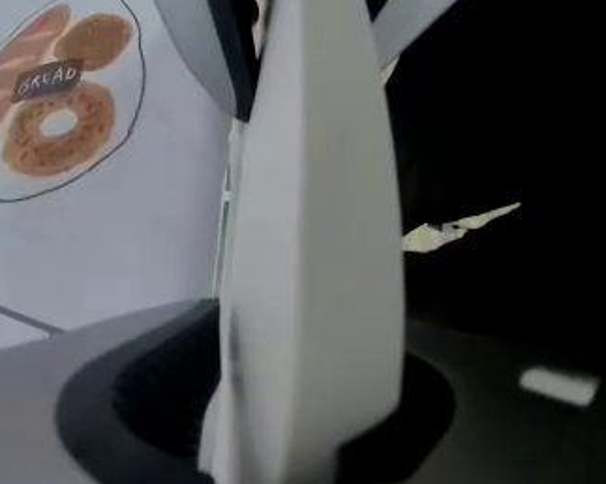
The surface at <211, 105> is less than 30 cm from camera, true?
Yes
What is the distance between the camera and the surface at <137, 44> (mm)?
About 117 mm from the camera.
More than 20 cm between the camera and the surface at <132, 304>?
No
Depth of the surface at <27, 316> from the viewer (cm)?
Roughly 9.4 cm.
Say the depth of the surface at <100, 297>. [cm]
Around 10.5 cm.
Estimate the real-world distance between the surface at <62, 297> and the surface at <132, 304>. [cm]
I'd say 3.3 cm.
